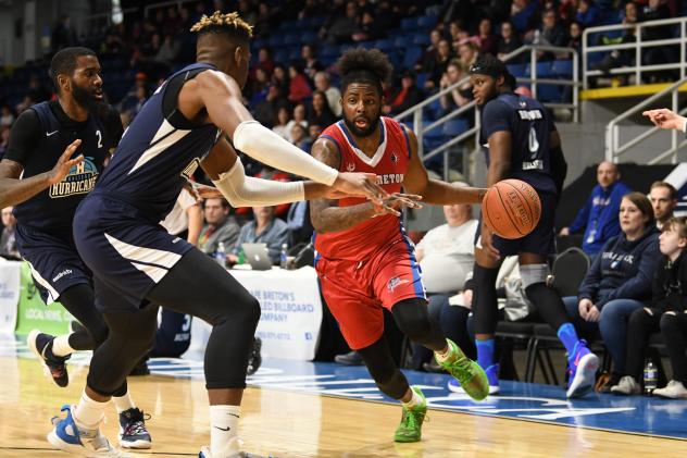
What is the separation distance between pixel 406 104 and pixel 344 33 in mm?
4074

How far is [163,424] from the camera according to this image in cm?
602

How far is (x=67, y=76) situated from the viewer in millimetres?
5695

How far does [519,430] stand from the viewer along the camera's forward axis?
5.80 metres

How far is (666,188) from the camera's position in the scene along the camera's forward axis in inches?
324

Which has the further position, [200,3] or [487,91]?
[200,3]

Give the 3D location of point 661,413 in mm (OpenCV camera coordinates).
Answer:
(1871, 1088, 6441)

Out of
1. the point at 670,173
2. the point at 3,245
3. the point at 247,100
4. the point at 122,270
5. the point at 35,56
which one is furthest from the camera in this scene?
the point at 35,56

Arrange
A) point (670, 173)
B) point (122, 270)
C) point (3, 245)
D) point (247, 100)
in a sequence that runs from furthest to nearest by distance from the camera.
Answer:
point (247, 100), point (3, 245), point (670, 173), point (122, 270)

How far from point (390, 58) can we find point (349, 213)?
1207 centimetres

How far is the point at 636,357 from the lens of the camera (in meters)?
7.30

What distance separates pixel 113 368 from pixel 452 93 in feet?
31.0

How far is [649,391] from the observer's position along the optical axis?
733cm

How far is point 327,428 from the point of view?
234 inches

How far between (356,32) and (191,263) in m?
14.1

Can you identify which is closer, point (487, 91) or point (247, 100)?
point (487, 91)

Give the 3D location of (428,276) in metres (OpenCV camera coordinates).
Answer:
(0.70, 0.39, 8.95)

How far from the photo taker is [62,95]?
5.77m

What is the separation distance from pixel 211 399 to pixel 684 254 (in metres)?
4.31

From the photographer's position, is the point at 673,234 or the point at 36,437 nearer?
the point at 36,437

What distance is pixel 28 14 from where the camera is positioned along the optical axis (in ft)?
92.1

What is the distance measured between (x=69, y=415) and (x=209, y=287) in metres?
1.30

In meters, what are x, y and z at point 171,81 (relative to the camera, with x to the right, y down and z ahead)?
(-0.64, -0.55, 4.09)
